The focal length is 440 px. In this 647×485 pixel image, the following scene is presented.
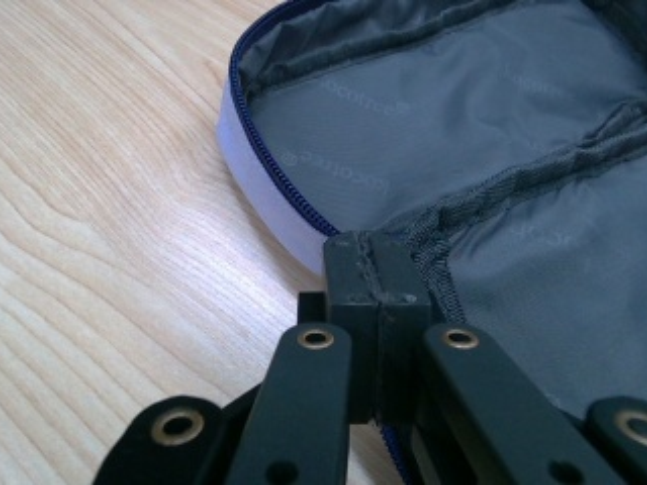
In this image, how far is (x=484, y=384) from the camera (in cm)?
6.0

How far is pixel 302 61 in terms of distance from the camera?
0.635 feet

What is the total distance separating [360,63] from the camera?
20.3 cm

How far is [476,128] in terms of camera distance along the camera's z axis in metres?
0.195

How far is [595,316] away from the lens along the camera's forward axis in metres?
0.121

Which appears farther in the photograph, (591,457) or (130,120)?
(130,120)

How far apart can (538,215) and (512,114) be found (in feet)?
0.293

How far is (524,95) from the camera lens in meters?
0.206

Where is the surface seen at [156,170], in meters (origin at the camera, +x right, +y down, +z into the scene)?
(-0.069, -0.030, 0.181)

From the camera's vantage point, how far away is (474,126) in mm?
196

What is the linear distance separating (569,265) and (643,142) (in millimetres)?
55

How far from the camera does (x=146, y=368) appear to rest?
14.2cm

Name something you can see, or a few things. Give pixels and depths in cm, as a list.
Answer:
- open pouch (464,112): 19.8 cm

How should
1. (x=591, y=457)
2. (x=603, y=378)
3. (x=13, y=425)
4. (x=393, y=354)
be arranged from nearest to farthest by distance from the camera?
1. (x=591, y=457)
2. (x=393, y=354)
3. (x=603, y=378)
4. (x=13, y=425)

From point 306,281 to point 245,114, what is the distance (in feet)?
0.207

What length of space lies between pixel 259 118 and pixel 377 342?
132mm

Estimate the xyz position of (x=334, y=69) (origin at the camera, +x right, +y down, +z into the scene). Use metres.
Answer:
(0.005, -0.079, 0.200)

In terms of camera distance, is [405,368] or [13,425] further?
[13,425]
